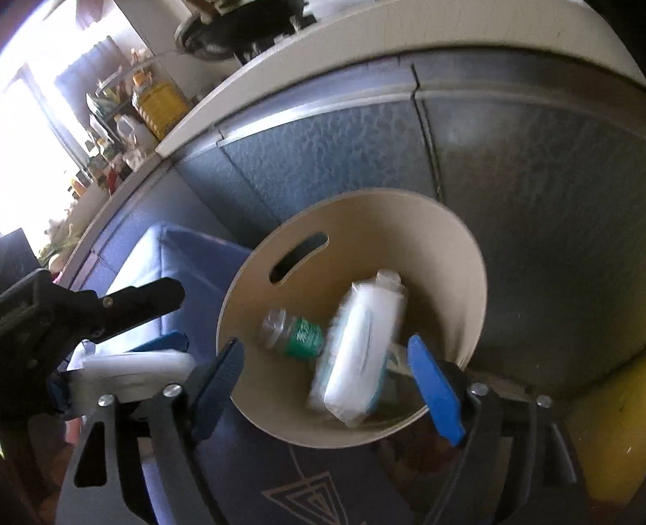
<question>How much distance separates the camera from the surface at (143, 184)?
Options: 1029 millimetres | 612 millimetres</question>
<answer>612 millimetres</answer>
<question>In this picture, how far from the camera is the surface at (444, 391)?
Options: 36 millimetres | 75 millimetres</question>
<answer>75 millimetres</answer>
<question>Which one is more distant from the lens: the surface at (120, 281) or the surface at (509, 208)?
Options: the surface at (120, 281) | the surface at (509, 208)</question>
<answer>the surface at (120, 281)</answer>
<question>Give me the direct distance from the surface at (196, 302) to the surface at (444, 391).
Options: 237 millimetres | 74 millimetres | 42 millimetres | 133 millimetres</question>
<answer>237 millimetres</answer>
